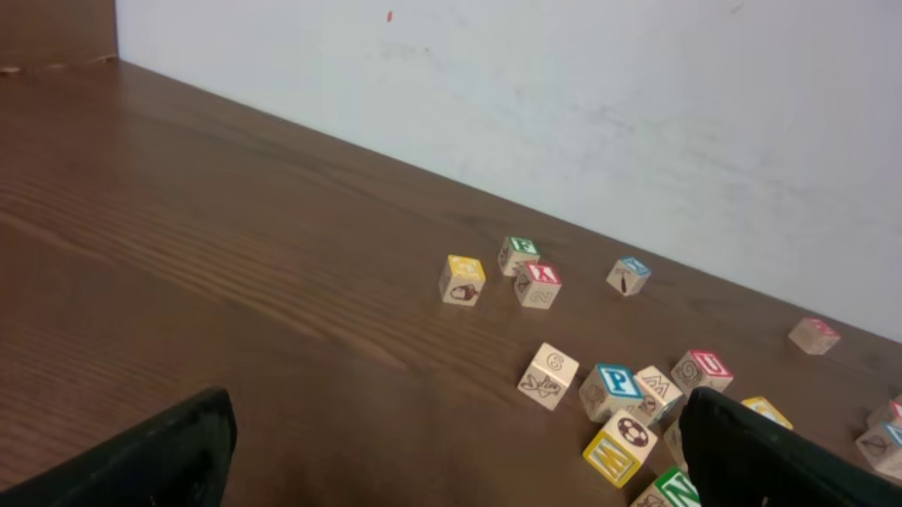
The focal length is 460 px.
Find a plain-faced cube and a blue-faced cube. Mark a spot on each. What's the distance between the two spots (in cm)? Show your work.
Plain-faced cube: pixel (550, 373), depth ~ 31.6 cm
Blue-faced cube: pixel (609, 389), depth ~ 32.2 cm
Difference across the image ~ 4.5 cm
Depth difference = 32.2 - 31.6 = 0.6 cm
Distance = sqrt(difference across the image**2 + depth difference**2) = sqrt(4.5**2 + 0.6**2) = 4.5 cm
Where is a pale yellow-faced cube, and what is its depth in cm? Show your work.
Pixel: (461, 280)
Opposite edges: (458, 303), (465, 258)
Span in the image = sqrt((465 - 458)**2 + (303 - 258)**2) = 46 px
Actual span ~ 3.9 cm
Distance from the camera = focal length * actual span / span in the image = 460 * 3.9 / 46 = 39.0 cm
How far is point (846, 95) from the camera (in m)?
0.495
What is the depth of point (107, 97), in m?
0.512
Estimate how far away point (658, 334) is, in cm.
45.7
